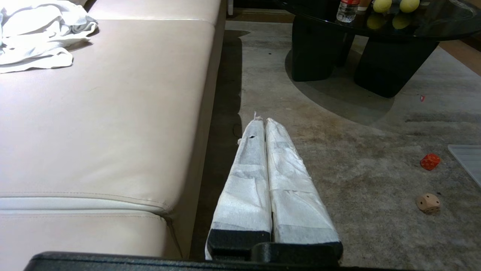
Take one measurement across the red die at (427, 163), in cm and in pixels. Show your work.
Actual span ≈ 6.9 cm
Endpoints: (423, 168), (436, 155)
Span in pixels = sqrt((436 - 423)^2 + (168 - 155)^2) = 18 px
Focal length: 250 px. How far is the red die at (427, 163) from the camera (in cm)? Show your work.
Depth = focal length * actual span / span in pixels = 250 * 6.9 / 18 = 95.8 cm
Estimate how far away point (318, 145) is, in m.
1.05
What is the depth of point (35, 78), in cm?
56.5
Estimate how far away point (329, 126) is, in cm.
114.5
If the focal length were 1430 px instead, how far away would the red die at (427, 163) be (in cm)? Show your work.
Depth = focal length * actual span / span in pixels = 1430 * 6.9 / 18 = 548.2 cm
